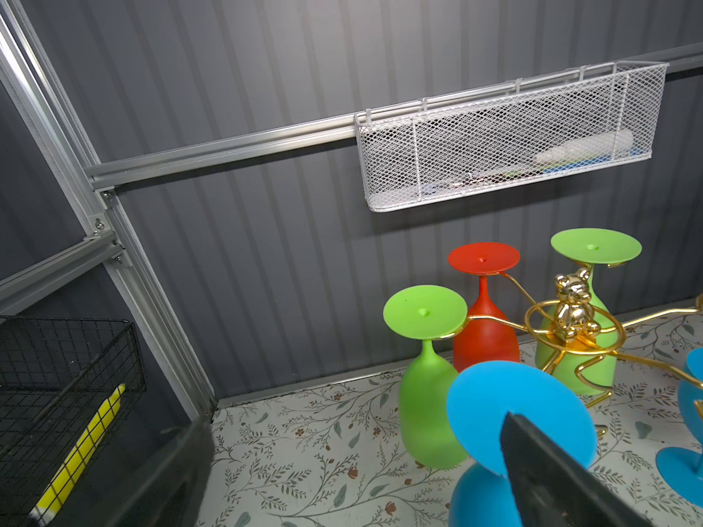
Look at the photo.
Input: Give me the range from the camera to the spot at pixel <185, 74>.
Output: 0.437 meters
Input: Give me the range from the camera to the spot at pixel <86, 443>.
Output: 0.258 meters
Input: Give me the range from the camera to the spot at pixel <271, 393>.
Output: 0.640 meters
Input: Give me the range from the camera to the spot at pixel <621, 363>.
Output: 0.527 meters
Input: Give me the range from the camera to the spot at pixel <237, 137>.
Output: 0.463 meters
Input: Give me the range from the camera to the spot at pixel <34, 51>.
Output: 0.408 meters
